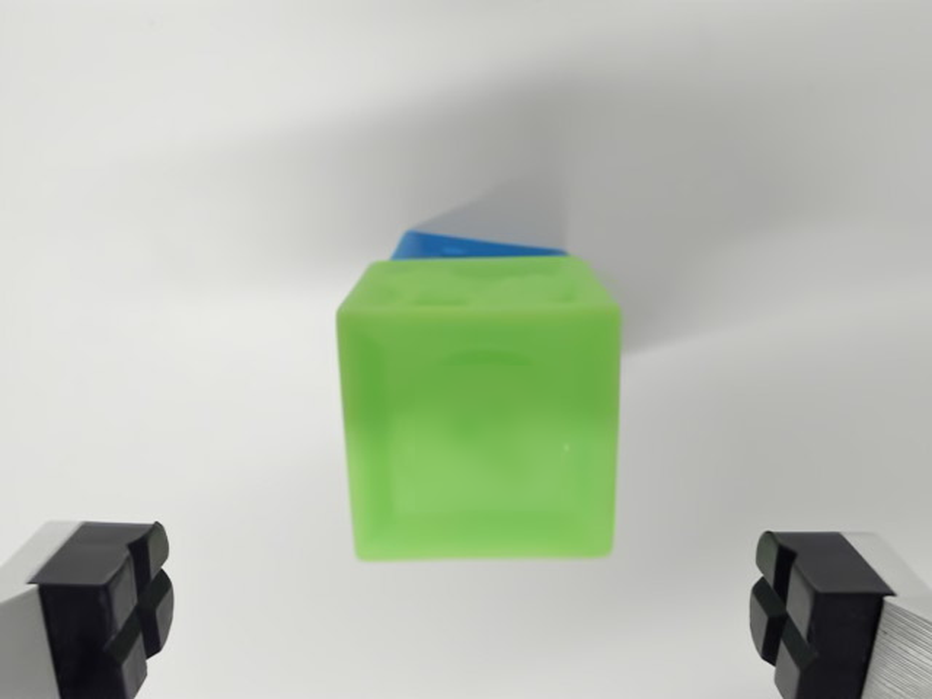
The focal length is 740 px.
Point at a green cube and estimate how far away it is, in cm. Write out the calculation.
Position in the image: (481, 360)
Opposite edges: (344, 409), (617, 405)
Apparent span = sqrt((617 - 344)^2 + (409 - 405)^2) = 273 px
Real span ≈ 5.4 cm
Distance from the camera = focal length * real span / apparent span = 740 * 5.4 / 273 = 14.6 cm
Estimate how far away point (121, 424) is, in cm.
25.9
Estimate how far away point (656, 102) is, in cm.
22.4
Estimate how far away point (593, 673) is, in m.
0.287
